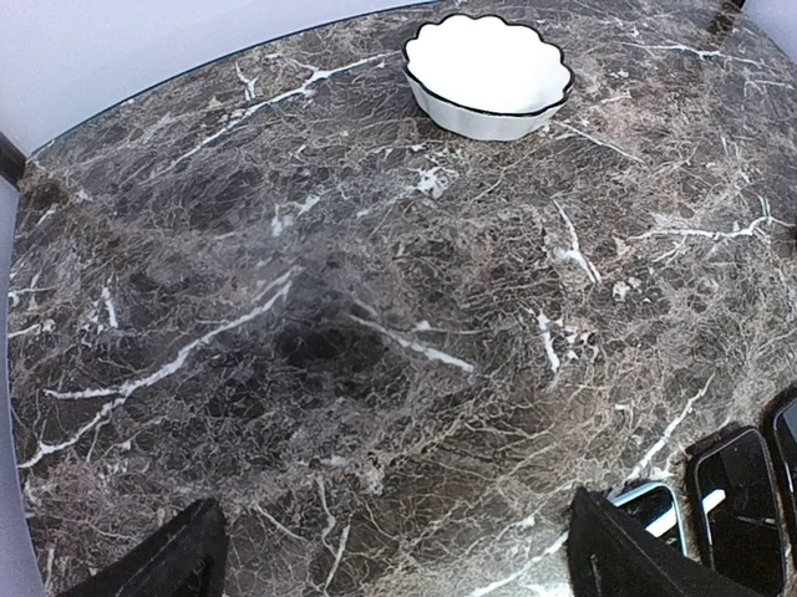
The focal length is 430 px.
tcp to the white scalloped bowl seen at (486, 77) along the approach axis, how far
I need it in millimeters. 322 mm
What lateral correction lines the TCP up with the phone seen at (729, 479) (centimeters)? right 23.0 cm
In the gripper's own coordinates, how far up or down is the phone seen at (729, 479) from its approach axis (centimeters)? down 11.0 cm
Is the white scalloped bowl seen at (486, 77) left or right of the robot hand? right
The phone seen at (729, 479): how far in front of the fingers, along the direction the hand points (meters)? 0.080 m
